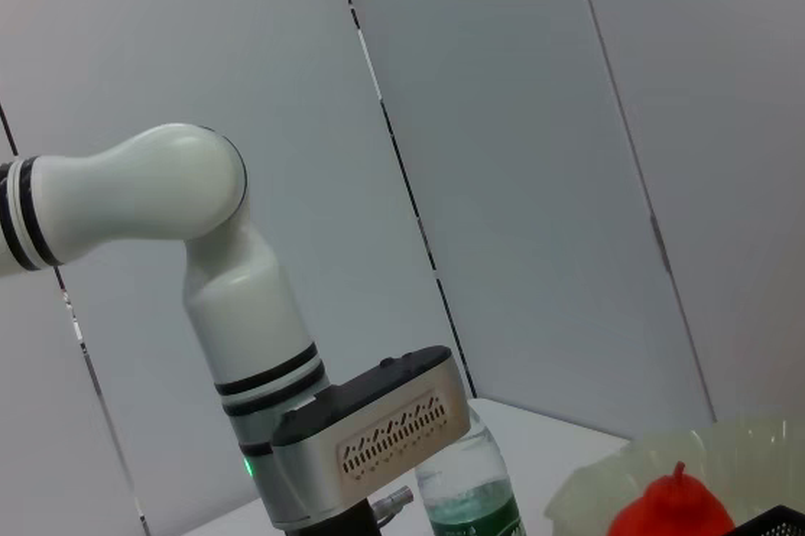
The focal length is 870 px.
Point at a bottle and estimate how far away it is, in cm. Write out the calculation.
Location: (471, 503)
Edges: (420, 496), (507, 471)
Apparent span = sqrt((507 - 420)^2 + (496 - 471)^2) = 91 px
Physical span: about 6.0 cm
Depth = focal length * physical span / apparent span = 870 * 6.0 / 91 = 57.4 cm
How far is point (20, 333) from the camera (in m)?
0.89
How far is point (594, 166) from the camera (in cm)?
73.5
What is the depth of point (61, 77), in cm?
91.6
